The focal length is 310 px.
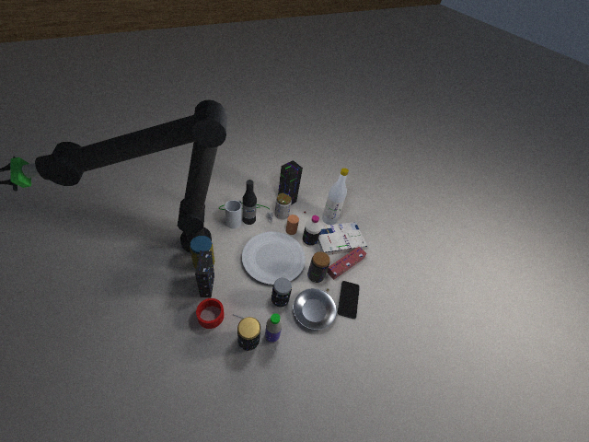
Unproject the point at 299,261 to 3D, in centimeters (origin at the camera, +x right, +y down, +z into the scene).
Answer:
(2.1, 16.7, 130.2)

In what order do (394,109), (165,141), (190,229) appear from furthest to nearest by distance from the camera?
(394,109) > (190,229) > (165,141)

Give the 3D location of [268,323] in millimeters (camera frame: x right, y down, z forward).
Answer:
(-84, 330, 1003)

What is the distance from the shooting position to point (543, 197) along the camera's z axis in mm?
1815

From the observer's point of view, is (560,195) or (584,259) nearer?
(584,259)

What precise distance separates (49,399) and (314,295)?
87.2 cm

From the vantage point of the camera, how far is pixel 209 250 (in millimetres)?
1156

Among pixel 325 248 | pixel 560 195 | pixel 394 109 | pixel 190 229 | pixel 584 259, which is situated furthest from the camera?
pixel 394 109

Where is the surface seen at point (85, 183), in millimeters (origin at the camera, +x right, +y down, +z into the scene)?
(-975, -174, 1454)

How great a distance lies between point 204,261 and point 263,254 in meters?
0.30

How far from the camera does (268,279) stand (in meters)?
1.23

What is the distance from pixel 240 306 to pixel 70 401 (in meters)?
0.55

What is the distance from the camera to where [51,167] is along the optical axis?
0.92m

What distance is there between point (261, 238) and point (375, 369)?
668mm

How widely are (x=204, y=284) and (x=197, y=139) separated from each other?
0.50 m

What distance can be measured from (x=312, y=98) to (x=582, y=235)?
1.78m

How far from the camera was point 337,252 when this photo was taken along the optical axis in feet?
4.46

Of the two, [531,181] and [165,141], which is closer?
[165,141]

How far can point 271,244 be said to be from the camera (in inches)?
53.20

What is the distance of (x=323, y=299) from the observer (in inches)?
47.35

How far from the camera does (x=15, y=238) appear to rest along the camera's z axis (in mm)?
1225

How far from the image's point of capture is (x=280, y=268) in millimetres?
1277

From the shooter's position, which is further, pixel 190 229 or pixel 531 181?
pixel 531 181
